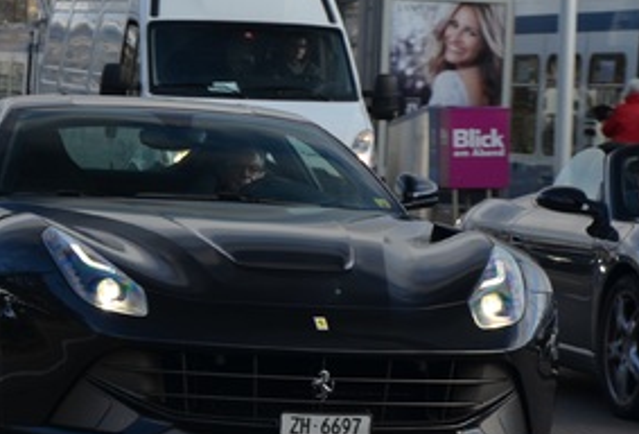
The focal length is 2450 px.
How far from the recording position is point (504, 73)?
28.2 meters

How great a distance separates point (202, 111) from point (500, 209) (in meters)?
4.17

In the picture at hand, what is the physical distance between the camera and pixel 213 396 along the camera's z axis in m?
7.65

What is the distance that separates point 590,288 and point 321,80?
9.88 metres

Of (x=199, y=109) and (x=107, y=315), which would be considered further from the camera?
(x=199, y=109)

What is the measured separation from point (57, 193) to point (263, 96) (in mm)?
12288

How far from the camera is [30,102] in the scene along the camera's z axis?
9.53 m

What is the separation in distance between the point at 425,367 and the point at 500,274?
556 mm

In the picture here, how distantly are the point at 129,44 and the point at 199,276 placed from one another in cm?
1452

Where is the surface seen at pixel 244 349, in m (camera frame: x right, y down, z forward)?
(-0.23, 0.41, 7.56)

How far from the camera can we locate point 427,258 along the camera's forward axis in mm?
8157

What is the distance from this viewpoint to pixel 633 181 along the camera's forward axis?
1190 centimetres

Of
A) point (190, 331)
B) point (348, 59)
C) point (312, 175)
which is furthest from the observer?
point (348, 59)

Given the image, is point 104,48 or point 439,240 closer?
point 439,240

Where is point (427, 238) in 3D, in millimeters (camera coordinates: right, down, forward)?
(375, 74, 8518)

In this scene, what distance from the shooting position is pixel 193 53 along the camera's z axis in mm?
21522

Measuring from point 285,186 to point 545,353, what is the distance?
1416 millimetres

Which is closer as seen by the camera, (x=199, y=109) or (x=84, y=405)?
(x=84, y=405)

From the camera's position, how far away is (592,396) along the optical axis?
12.2m

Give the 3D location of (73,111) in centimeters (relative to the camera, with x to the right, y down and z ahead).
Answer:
(-94, -40, 934)

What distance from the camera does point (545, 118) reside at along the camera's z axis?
107 feet

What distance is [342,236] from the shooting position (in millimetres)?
8262

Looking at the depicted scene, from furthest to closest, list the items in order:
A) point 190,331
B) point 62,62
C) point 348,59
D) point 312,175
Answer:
point 62,62 > point 348,59 > point 312,175 > point 190,331
